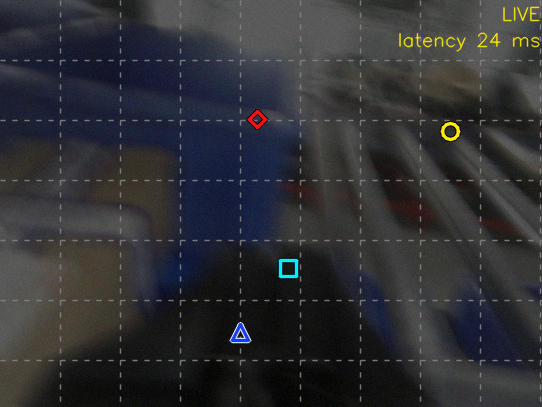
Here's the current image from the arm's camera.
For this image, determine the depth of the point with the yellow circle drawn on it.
About 1.016 m
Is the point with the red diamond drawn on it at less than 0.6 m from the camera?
Yes
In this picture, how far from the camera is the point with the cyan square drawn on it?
About 0.106 m
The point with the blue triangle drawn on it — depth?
About 0.082 m
